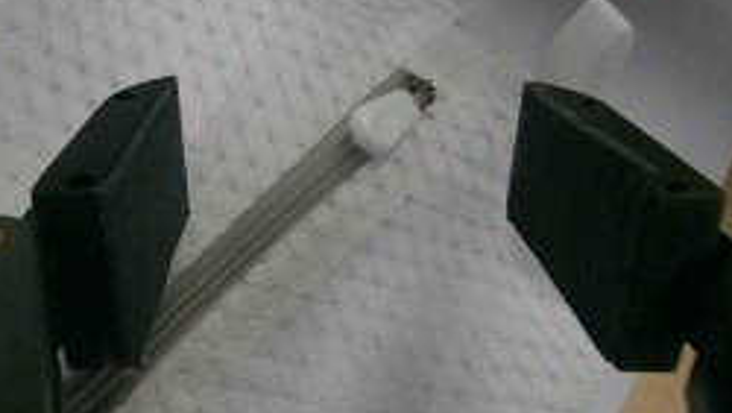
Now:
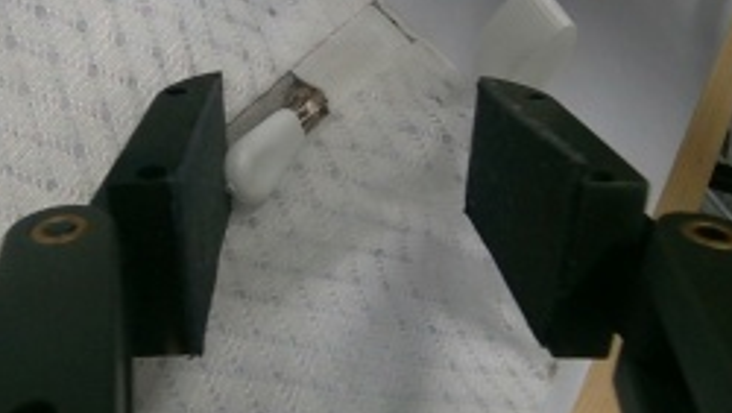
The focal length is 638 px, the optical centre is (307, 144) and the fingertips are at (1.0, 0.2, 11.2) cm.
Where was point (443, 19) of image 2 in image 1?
[516, 35]
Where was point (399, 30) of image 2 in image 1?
[480, 46]
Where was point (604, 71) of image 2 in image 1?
[663, 83]
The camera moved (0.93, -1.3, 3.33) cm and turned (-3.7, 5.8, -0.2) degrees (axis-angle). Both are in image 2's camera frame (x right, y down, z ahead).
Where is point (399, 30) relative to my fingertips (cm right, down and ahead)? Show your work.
Same point in image 1: (480, 46)
Lens distortion: small
With the camera's turn undone = (480, 46) rotated by (3.7, -5.8, 0.2) degrees = (414, 6)
Disparity in y = 6 − 30 = -24 px
Pixels from centre = 6 − 144 = -138 px
Depth = (focal length × move down − pixels from centre × move ahead) ÷ disparity = (638 × (-1.3) − (-138) × 3.33) ÷ (-24) = (-829.4 − (-459.54)) ÷ (-24) = -369.86 ÷ (-24) = 15.4 cm
Right of the camera = (x − centre x) × depth ÷ focal length = (399 − 307) × 15.4 ÷ 638 = 2.2 cm
Down from the camera = (y − centre y) × depth ÷ focal length = (30 − 144) × 15.4 ÷ 638 = -2.8 cm
Offset = (right, down, depth) − fingertips = (2.2, -2.8, 15.4) − (1.0, 0.2, 11.2) = (1.2, -3.0, 4.2) cm
Would the fingertips close on that exact spot? no
